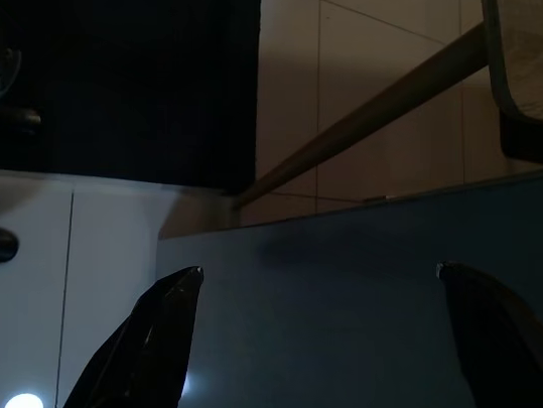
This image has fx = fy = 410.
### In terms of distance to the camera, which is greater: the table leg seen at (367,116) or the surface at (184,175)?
the surface at (184,175)

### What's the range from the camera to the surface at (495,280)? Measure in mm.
about 91 mm

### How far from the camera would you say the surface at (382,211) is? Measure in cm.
about 22 cm

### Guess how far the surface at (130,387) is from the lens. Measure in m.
about 0.07 m

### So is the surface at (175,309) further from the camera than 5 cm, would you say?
yes

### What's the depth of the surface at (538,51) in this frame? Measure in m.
about 0.32 m

